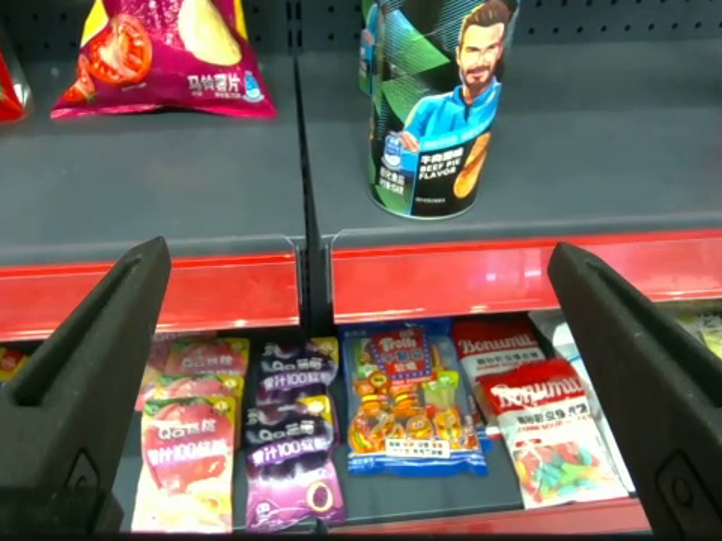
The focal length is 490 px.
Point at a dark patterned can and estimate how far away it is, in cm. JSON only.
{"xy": [441, 36], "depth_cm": 21.0}
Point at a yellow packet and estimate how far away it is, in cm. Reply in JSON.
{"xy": [0, 368], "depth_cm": 72.5}
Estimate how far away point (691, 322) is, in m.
0.747
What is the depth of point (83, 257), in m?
0.257
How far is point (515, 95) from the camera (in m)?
0.406
